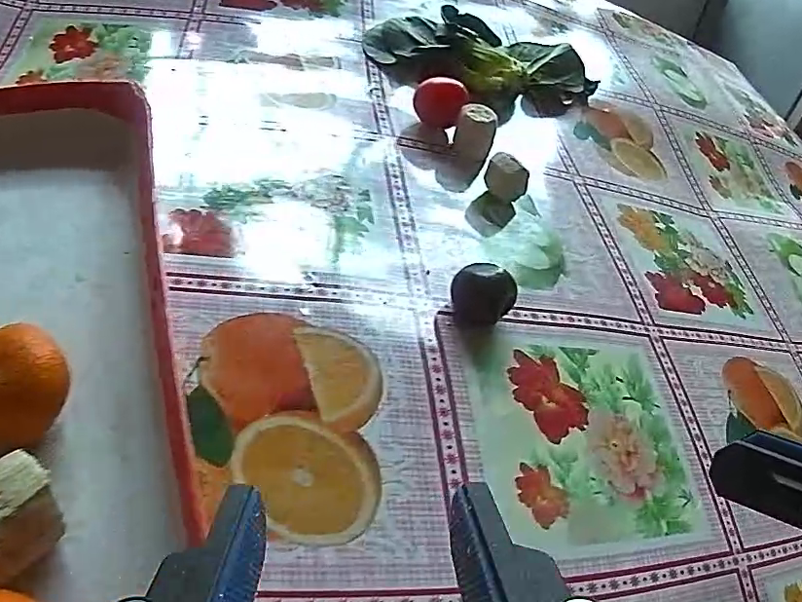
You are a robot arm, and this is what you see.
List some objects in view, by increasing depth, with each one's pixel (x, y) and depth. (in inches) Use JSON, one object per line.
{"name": "orange fruit", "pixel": [317, 483], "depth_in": 7.3}
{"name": "orange fruit", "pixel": [252, 365], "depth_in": 8.2}
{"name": "yellow fruit", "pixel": [346, 379], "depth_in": 8.4}
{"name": "dark round fruit", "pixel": [482, 293], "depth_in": 9.3}
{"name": "red tomato", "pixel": [437, 101], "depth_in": 12.7}
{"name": "green leafy vegetable", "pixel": [462, 46], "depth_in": 14.7}
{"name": "yellow fruit", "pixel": [640, 162], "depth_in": 15.3}

